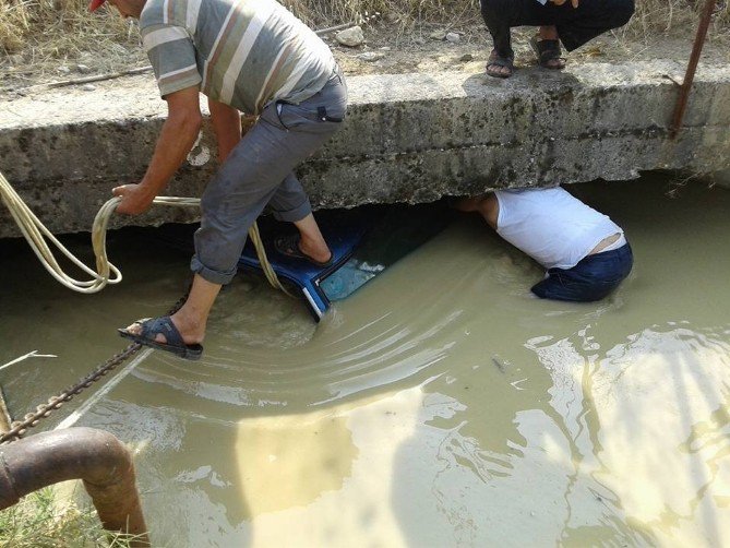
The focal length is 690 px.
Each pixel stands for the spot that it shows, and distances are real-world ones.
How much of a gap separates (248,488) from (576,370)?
158 cm

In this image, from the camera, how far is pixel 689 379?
3.14 meters

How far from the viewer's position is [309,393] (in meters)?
3.16

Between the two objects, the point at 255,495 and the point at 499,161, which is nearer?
the point at 255,495

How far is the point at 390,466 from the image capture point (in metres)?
2.81

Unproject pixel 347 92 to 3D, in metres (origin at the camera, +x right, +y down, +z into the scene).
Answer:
(-0.08, -0.85, 3.21)

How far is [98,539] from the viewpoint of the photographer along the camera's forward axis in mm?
2298

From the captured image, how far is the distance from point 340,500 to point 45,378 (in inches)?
61.6

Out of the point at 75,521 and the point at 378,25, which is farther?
the point at 378,25

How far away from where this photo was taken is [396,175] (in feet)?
11.5

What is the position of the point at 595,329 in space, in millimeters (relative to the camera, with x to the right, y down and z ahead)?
(1155, 276, 3450)

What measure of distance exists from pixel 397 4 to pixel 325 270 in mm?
2100

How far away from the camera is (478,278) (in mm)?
3744

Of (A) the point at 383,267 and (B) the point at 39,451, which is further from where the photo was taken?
(A) the point at 383,267

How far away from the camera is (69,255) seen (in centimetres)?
294

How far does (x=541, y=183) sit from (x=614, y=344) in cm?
92

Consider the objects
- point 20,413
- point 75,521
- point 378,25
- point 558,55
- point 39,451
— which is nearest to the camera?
point 39,451

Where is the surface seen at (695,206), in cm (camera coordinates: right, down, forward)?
(205, -42, 426)

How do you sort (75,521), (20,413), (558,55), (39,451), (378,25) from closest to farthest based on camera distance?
(39,451) → (75,521) → (20,413) → (558,55) → (378,25)

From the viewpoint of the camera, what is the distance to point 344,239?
150 inches

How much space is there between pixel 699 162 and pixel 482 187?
122 cm

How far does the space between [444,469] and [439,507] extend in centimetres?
18

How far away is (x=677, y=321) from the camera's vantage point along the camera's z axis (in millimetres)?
3469
